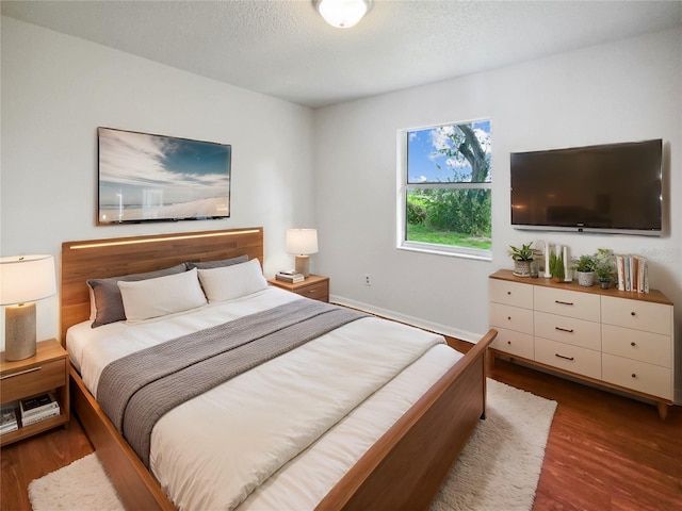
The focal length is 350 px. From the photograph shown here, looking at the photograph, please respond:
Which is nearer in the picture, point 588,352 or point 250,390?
point 250,390

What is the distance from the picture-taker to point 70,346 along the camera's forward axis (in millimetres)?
2449

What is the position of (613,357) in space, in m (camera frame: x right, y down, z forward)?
(1.88, 0.70, 2.42)

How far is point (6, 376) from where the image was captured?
6.64ft

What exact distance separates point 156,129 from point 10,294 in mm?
1675

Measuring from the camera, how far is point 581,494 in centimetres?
173

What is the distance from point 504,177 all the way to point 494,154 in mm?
228

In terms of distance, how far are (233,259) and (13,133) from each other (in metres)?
1.81

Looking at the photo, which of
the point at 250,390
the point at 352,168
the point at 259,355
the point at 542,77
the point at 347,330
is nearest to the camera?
the point at 250,390

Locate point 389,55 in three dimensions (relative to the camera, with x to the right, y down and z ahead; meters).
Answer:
(0.39, -1.63, 2.85)

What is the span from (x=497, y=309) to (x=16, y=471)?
3.32m

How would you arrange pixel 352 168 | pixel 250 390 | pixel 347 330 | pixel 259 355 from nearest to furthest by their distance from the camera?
pixel 250 390, pixel 259 355, pixel 347 330, pixel 352 168

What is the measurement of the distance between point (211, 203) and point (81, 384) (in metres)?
1.88

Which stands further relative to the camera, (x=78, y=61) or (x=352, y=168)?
(x=352, y=168)

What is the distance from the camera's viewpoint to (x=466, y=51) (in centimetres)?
277

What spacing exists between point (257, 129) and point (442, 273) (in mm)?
2537

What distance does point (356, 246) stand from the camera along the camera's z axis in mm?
4359

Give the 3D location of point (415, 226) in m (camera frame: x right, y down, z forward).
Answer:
(0.85, -0.34, 4.01)

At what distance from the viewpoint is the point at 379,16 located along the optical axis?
227 centimetres

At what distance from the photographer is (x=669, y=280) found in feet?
8.09

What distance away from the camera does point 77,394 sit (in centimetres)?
221

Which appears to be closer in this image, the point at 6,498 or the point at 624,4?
the point at 6,498

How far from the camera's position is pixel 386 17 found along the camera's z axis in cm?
228
